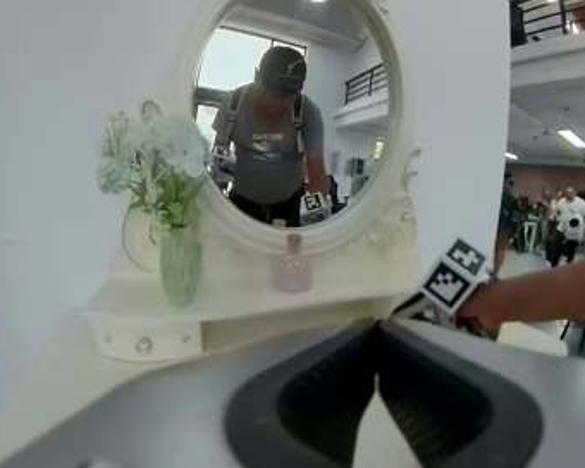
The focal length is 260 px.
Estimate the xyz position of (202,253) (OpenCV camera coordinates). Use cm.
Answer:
(-17.7, 4.0, 52.5)

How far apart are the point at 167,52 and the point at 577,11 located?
12.506 ft

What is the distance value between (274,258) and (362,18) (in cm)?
59.2

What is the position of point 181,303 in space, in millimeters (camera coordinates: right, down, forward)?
(-183, 115, 433)

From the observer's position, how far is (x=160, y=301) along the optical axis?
430 millimetres

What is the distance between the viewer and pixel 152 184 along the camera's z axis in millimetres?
314

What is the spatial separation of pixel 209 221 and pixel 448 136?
68.3cm

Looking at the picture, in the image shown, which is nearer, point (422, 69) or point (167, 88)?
point (167, 88)

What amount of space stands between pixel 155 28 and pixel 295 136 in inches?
13.67

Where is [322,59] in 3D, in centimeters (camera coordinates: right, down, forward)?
(4.8, -37.9, 49.0)

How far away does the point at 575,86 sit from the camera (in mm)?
1433

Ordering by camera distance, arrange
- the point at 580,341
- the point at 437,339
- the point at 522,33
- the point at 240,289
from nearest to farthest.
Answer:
1. the point at 437,339
2. the point at 240,289
3. the point at 580,341
4. the point at 522,33

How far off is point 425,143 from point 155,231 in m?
0.651

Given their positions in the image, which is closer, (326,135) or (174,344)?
(174,344)

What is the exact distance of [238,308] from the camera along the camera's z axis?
18.95 inches

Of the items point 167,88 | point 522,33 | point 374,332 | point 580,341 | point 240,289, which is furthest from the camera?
point 522,33

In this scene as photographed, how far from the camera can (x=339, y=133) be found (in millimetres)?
550

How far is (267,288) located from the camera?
52.6 centimetres

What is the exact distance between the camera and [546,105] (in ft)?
7.176

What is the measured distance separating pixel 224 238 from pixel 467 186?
76.5 cm

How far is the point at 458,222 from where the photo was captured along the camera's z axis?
754 millimetres

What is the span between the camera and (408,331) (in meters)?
0.096

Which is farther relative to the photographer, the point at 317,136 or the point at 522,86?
the point at 522,86
